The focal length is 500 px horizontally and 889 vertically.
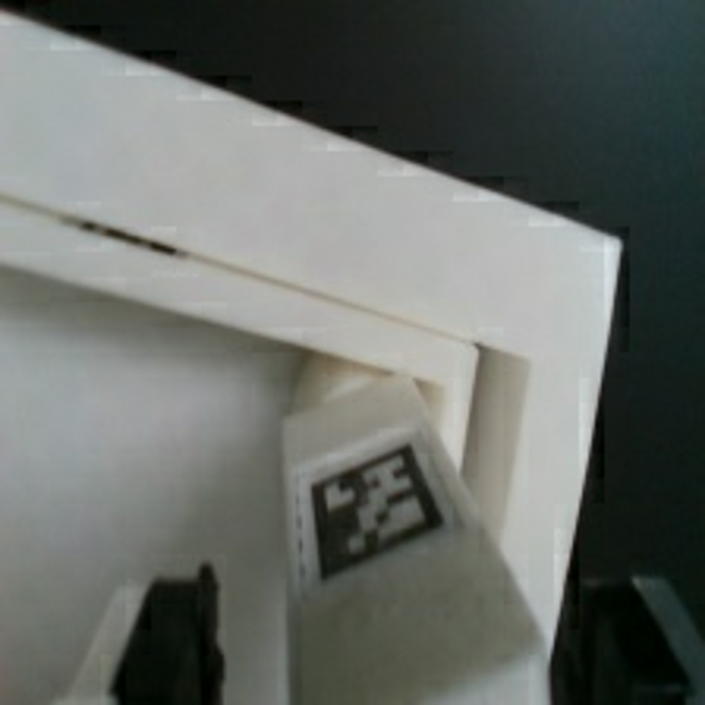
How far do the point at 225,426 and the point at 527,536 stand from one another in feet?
0.269

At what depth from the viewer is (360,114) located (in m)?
0.134

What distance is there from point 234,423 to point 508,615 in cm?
9.2

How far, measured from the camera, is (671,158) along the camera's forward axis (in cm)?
15.0

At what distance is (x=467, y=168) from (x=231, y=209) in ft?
0.226

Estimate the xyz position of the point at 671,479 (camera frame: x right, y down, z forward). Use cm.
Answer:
(10.4, 2.5, 16.6)

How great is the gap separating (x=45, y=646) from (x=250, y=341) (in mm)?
76

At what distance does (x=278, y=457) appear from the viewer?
0.467 feet

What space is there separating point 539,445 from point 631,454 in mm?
59

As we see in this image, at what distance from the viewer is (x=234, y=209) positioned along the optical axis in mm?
105

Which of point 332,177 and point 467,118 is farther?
point 467,118

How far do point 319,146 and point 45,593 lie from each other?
105mm

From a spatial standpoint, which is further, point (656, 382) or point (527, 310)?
point (656, 382)

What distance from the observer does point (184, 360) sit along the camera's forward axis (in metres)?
0.134

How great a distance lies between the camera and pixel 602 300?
0.121 m

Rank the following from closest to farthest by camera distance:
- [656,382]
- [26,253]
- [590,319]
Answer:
[26,253]
[590,319]
[656,382]

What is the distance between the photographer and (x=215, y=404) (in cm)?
13.7

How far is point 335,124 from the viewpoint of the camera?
0.134m

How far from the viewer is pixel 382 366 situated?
0.116 meters

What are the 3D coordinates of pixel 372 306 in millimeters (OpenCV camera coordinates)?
(4, -5, 113)

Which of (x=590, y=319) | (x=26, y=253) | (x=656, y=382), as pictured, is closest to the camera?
(x=26, y=253)

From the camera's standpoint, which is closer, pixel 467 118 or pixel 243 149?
pixel 243 149

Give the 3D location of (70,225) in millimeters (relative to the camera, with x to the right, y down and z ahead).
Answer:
(-58, -14, 101)
